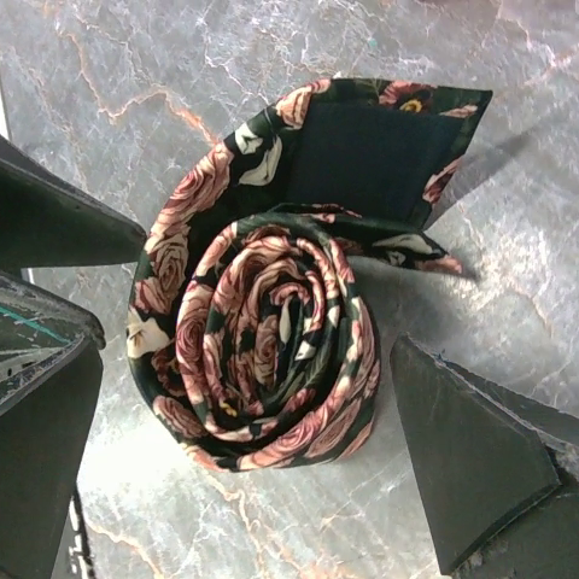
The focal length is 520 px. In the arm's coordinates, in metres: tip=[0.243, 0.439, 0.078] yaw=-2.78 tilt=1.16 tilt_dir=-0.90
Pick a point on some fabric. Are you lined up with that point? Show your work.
Fabric: pixel (253, 358)
Spot straight below the gripper: (276, 352)
Gap right in the image ~ -0.006 m
Gap up in the image ~ -0.002 m
Image right, in the arm's axes = (cos(yaw), sin(yaw)) = (cos(-2.78), sin(-2.78)) = (-0.935, -0.354)
Image up, in the arm's axes = (-sin(yaw), cos(yaw)) = (0.354, -0.935)
Move = gap right * image right + gap up * image up = -0.006 * (-0.935, -0.354) + (-0.002) * (0.354, -0.935) = (0.005, 0.004) m
New position = tip + move = (0.243, 0.439) + (0.005, 0.004) = (0.248, 0.443) m
Length of the move = sqrt(0.005**2 + 0.004**2) = 0.006 m
Lined up (within 0.02 m)? 0.006 < 0.02, so yes
